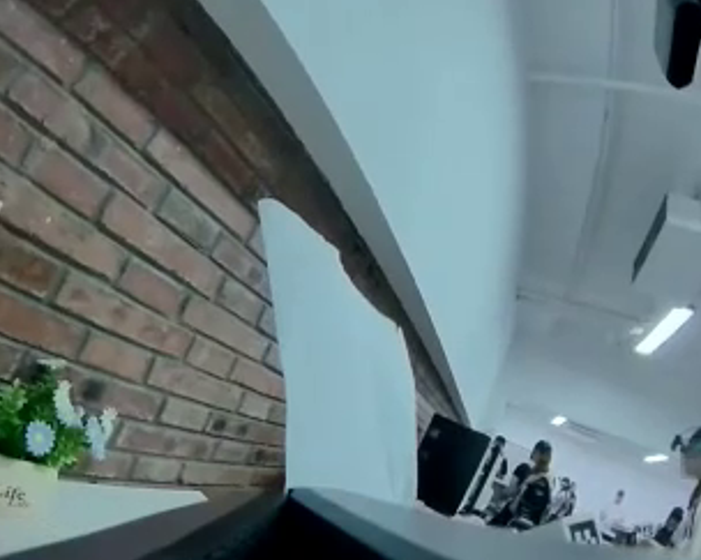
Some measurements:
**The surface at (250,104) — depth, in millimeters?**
Approximately 530 mm.

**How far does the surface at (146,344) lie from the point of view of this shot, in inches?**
The surface at (146,344) sits about 17.8 in away.

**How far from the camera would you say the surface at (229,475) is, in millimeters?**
Depth: 669 mm.

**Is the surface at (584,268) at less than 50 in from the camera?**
No.

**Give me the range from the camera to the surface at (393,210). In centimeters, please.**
It's about 71.7 cm away.

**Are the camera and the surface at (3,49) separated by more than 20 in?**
No.

